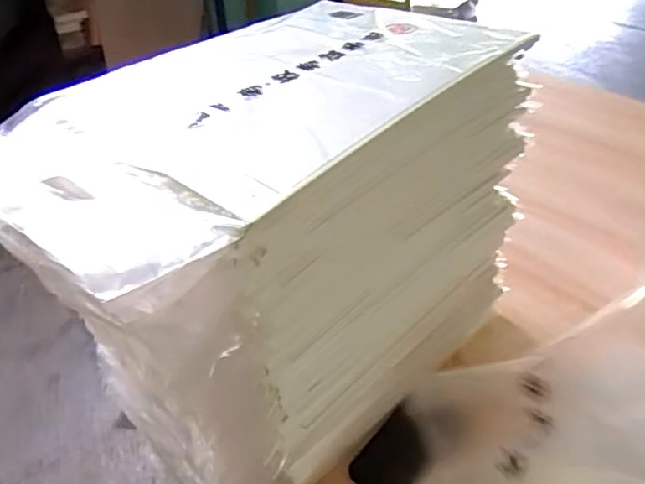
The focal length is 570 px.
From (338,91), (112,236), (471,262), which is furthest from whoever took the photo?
(471,262)

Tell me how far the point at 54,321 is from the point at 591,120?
1992mm

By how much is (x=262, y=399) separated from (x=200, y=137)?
22.3 centimetres

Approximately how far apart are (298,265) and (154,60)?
0.270 meters

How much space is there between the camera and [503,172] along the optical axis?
0.645m

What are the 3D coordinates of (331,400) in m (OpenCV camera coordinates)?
(0.009, 0.156, 0.573)

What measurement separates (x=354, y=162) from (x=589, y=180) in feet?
2.890

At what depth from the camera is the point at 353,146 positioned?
39.4 cm

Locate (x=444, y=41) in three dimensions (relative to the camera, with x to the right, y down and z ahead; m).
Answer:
(0.117, -0.192, 0.538)

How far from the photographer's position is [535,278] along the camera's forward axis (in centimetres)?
87.6

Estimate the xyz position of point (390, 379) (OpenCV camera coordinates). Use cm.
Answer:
(7.7, 15.4, 65.1)

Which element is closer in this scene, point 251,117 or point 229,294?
point 229,294

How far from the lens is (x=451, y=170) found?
551 mm

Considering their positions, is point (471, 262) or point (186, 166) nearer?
point (186, 166)

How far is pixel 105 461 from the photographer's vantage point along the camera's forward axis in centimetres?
155.4

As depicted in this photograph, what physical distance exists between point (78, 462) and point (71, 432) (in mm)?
96

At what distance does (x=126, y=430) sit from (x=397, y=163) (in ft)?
4.769

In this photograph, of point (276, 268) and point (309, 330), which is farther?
point (309, 330)

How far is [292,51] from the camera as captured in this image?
53.7cm

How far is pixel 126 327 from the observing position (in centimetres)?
34.7

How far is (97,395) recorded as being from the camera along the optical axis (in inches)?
67.24

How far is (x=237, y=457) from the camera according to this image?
503mm

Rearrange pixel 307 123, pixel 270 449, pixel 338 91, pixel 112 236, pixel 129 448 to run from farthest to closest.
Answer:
pixel 129 448, pixel 270 449, pixel 338 91, pixel 307 123, pixel 112 236
